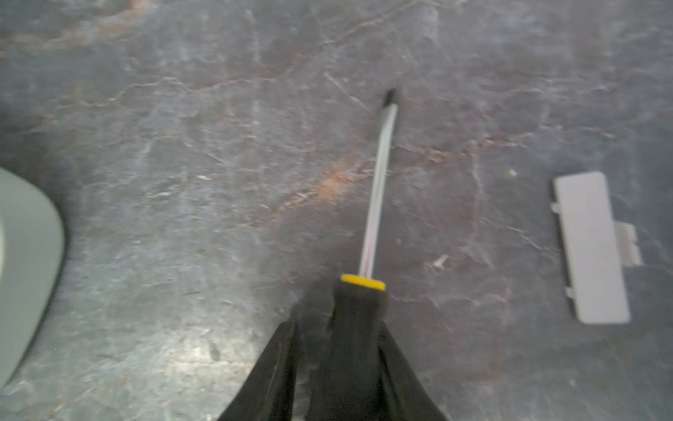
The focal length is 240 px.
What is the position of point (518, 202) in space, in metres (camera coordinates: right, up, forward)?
(0.077, 0.003, 0.104)

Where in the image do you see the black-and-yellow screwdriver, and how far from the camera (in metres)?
(377, 194), 0.102 metres

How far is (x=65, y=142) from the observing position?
0.319 feet

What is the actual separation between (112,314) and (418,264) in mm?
128

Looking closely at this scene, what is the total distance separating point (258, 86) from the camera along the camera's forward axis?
0.330 ft

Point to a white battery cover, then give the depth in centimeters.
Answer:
[589,249], 10.3 centimeters

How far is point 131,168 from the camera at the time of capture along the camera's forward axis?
0.098 metres

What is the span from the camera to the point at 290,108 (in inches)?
3.97

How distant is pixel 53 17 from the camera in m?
0.098

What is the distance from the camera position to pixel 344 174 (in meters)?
0.101

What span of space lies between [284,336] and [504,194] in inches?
4.08

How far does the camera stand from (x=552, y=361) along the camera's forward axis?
104 mm

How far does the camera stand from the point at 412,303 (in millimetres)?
102

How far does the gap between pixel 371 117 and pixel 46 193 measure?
0.460 feet

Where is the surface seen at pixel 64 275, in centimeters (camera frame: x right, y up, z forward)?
(-11.3, -2.5, 9.7)

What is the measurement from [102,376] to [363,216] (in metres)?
0.123
